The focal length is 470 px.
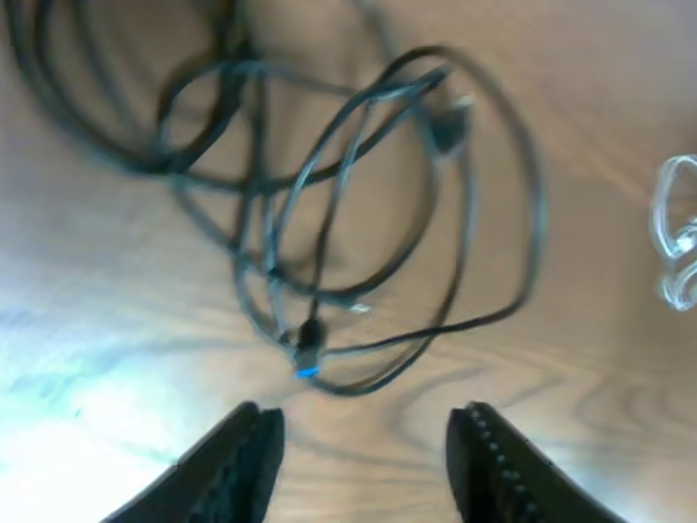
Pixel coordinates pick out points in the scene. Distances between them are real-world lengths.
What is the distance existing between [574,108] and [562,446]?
0.318 metres

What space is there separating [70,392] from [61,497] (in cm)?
5.2

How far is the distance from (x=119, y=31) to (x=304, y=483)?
27.0 cm

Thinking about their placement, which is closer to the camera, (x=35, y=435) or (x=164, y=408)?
(x=35, y=435)

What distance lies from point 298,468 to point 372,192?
179 mm

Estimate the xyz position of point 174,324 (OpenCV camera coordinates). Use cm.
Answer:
(-8.9, 3.2, 24.5)

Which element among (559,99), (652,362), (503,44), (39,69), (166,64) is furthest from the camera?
(652,362)

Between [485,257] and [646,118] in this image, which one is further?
[646,118]

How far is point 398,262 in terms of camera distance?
0.313m

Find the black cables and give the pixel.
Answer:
[310,337]

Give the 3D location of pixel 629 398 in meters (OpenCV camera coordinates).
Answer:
(0.312, 0.152, 0.508)

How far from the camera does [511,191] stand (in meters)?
0.359

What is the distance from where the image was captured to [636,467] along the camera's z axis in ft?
1.785

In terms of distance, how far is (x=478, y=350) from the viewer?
36.8 centimetres

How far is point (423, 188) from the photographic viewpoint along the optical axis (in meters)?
0.315

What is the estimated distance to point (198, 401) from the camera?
0.845ft

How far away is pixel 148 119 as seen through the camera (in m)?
0.224

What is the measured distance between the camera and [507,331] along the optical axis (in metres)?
0.382
